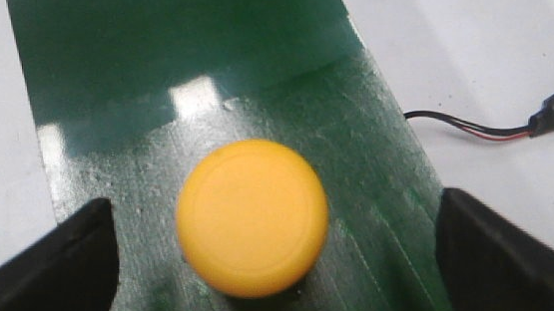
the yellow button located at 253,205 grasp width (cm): 3.9
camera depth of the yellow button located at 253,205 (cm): 12.7
